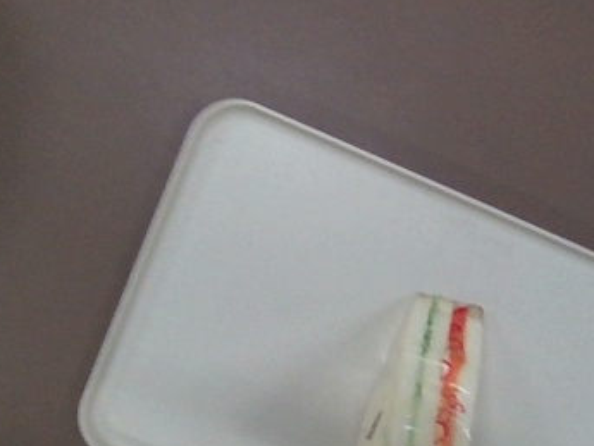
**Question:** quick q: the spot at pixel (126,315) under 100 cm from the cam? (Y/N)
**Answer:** Y

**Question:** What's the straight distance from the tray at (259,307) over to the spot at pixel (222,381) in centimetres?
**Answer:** I'd say 6 cm.

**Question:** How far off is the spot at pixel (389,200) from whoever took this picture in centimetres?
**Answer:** Somewhere near 46 cm.

